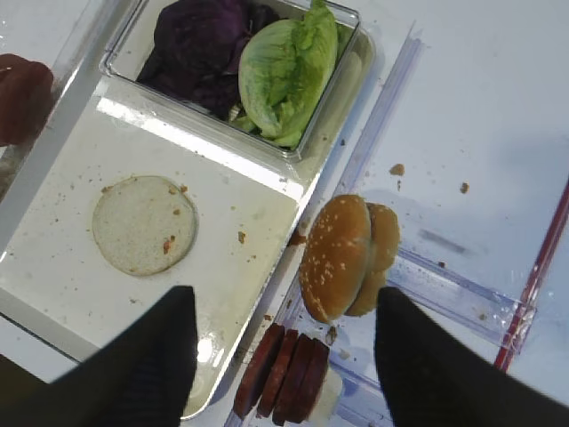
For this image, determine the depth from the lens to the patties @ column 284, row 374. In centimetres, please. 30.8cm
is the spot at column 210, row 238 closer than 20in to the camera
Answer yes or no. yes
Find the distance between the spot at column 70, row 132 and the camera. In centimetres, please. 43.0cm
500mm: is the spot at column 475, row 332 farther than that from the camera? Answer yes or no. no
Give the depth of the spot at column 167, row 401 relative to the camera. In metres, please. 0.095m
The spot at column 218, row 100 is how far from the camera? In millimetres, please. 398mm
